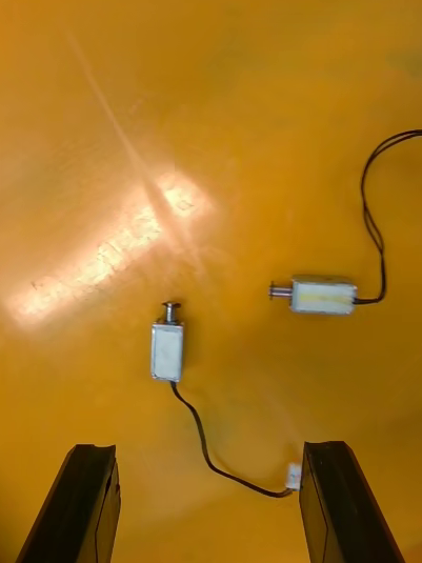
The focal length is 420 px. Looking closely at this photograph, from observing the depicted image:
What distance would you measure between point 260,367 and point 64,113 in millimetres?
118

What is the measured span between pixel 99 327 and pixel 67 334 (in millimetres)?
13

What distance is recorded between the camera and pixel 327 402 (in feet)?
0.526

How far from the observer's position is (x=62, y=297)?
160 millimetres

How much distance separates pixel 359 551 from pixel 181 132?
0.126m

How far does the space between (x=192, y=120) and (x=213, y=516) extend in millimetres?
159

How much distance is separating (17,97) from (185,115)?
0.061 meters

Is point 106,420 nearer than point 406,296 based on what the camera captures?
No

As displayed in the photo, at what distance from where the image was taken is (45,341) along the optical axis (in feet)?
0.543

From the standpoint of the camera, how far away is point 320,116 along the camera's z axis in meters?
0.136

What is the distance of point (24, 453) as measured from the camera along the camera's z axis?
7.05 inches

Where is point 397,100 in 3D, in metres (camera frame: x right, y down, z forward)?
(0.062, -0.060, 0.132)

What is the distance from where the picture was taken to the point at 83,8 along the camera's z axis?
13.5 centimetres

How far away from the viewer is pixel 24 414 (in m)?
0.175

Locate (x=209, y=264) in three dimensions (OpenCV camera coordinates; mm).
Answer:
(0, -6, 152)

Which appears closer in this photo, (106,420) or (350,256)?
(350,256)

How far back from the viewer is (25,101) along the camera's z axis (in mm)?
144

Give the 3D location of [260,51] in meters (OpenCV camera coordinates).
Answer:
(0.016, -0.077, 0.133)

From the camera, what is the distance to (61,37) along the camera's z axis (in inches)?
5.44

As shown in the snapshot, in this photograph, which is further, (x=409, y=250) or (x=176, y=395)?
(x=176, y=395)

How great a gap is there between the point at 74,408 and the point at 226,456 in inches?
2.57
